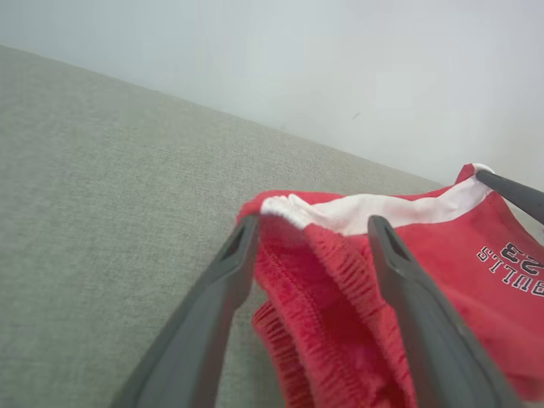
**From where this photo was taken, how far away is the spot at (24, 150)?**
About 16.6 centimeters.

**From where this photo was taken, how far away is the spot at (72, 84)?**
About 23.9 centimeters.

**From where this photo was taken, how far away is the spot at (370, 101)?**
About 48.5 centimeters.

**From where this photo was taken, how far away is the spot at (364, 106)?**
About 48.9 centimeters.

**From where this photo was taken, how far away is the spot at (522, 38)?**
About 42.0 centimeters.

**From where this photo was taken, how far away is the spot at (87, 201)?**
About 15.4 centimeters.

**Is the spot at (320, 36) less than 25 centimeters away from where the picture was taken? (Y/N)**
N.

